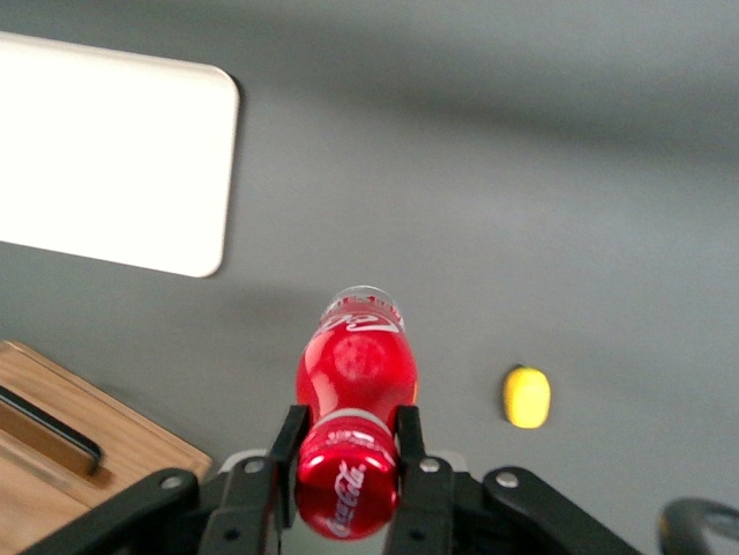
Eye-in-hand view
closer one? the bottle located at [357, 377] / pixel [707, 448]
the bottle located at [357, 377]
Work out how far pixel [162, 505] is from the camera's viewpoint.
around 9.6 cm
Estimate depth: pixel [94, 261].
around 59.9 cm
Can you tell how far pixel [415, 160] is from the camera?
around 55.1 cm
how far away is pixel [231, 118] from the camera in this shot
around 55.7 cm
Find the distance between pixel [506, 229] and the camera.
around 55.7 cm
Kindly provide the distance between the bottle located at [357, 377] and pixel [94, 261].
around 59.2 cm
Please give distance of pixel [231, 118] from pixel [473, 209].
around 32.5 cm
